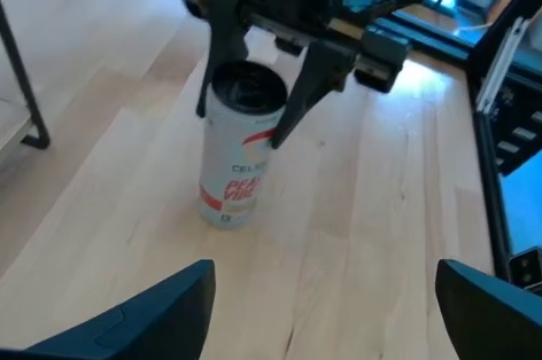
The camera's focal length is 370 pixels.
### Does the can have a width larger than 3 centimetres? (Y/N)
Y

